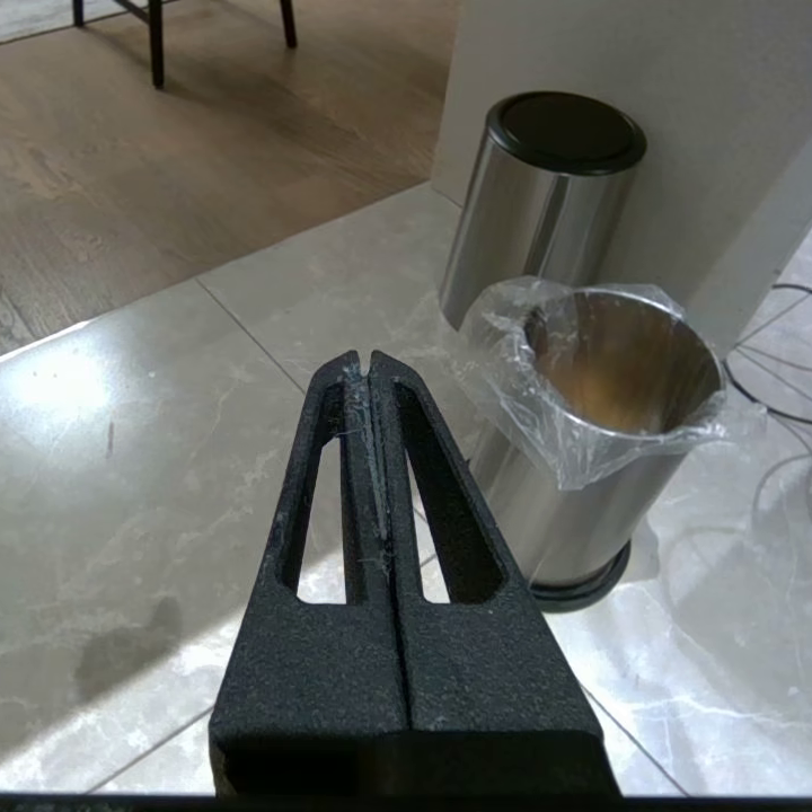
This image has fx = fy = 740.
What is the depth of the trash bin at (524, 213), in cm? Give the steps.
True size ≈ 19.6 cm
Opposite edges: (467, 197), (609, 237)
Size in pixels = √((609 - 467)² + (237 - 197)²) = 148 px
Depth = focal length · true size / size in pixels = 740 · 19.6 / 148 = 98.0 cm
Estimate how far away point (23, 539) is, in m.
0.877
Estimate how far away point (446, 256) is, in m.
1.269
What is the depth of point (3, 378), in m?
1.050
